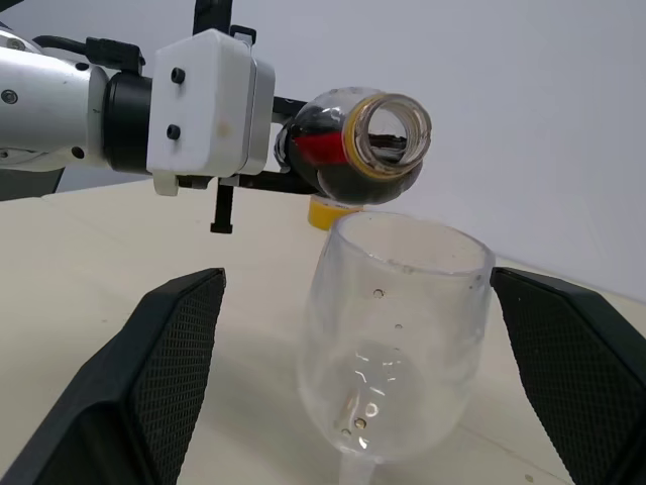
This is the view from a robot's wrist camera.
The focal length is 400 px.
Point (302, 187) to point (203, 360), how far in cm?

About 13.2 cm.

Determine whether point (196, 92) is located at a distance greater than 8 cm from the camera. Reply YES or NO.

YES.

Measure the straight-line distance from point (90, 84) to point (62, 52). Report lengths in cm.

About 2.3 cm.

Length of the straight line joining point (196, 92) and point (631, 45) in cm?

About 60.6 cm.

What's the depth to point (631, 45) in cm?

About 50.6 cm.

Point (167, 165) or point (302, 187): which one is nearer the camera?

Point (167, 165).

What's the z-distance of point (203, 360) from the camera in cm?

About 8.5 cm.

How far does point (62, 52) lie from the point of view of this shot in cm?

About 17.5 cm.

